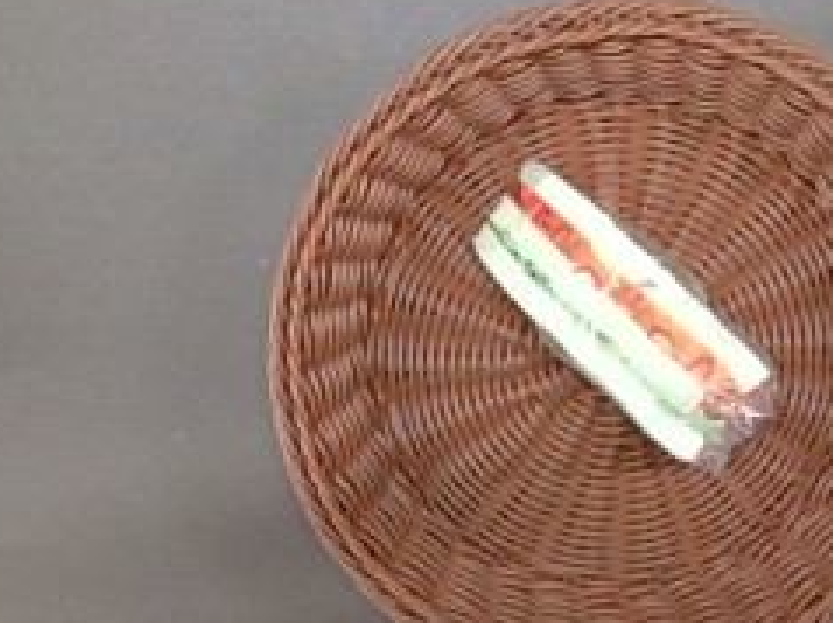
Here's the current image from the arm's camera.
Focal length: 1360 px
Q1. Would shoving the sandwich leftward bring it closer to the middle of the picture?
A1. Yes

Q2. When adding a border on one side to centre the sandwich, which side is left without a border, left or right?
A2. Left

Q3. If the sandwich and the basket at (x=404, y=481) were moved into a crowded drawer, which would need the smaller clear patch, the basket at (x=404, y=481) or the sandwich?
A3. The sandwich

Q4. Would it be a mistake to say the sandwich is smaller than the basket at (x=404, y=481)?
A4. No

